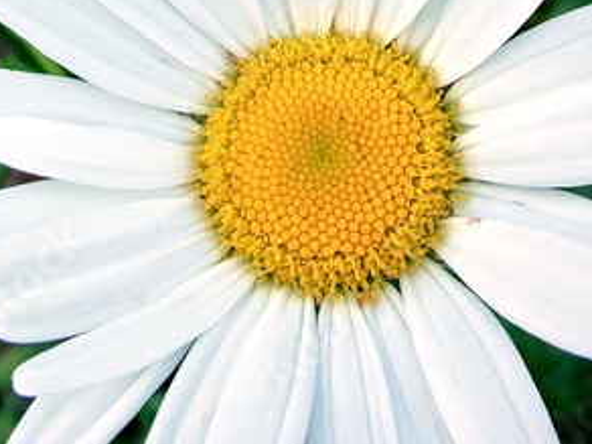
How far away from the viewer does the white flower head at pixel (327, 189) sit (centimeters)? 18.1
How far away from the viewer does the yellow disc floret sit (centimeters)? 18.1
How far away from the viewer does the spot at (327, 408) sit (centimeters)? 17.3
